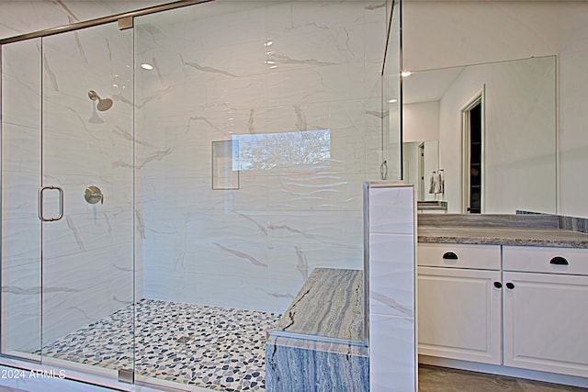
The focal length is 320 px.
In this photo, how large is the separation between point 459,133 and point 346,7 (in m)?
1.36

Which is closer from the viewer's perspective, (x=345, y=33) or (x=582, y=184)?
(x=582, y=184)

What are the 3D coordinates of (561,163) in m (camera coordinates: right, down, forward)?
(1.70, -0.20, 2.02)

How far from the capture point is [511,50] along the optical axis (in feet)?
7.03

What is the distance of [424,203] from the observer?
2.27m

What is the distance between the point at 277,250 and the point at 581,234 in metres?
2.01

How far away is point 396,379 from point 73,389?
1.65 metres

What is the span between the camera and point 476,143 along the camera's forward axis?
2203 millimetres

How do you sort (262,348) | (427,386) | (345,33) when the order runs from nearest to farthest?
(427,386) < (262,348) < (345,33)

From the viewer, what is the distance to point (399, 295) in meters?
1.04

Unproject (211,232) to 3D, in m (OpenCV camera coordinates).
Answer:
(-0.76, 0.34, 2.93)

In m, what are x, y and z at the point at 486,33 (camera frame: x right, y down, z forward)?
(1.31, -1.11, 2.18)

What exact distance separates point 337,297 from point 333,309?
0.61 feet

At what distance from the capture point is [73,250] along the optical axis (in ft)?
7.85

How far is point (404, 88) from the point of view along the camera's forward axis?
2.28 m

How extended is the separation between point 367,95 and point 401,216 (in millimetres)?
1751

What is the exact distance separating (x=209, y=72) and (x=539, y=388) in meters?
3.19

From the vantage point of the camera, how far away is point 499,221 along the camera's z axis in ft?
7.00

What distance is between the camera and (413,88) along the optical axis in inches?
90.0

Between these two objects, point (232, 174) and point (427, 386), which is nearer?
point (427, 386)

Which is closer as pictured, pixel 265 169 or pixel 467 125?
pixel 467 125

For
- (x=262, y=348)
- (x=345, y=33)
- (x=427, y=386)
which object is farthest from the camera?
(x=345, y=33)

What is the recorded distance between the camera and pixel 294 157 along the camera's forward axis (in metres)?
2.72
